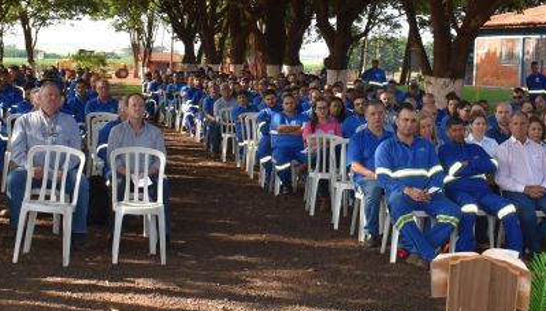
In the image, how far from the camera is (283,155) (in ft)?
39.3

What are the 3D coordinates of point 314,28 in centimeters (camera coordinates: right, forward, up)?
(219, 5091, 675)

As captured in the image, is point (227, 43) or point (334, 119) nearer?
point (334, 119)

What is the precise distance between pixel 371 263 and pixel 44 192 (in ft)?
9.23

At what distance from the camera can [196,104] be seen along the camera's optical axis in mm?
20243

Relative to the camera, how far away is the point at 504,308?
122 inches

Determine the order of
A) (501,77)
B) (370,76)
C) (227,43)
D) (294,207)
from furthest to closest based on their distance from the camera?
(227,43), (501,77), (370,76), (294,207)

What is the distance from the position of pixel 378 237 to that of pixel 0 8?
40872 mm

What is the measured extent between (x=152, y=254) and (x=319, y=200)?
3.32m

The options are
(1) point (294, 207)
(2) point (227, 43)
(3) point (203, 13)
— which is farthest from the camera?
(2) point (227, 43)

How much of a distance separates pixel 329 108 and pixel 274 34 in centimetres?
1152

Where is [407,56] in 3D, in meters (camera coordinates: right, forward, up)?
(5.70, 40.48, 4.19)

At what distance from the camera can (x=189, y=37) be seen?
129ft

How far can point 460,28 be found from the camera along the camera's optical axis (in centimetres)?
1578

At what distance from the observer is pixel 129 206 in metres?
7.98

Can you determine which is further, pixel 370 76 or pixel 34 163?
pixel 370 76

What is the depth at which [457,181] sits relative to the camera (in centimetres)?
850

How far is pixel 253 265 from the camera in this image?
8.05 metres

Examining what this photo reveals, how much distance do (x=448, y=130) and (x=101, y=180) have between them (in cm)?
344

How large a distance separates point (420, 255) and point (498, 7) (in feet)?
31.4

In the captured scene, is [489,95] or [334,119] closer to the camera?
[334,119]

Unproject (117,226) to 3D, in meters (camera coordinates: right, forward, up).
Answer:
(-1.26, 7.86, -0.58)

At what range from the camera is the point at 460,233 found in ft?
26.9
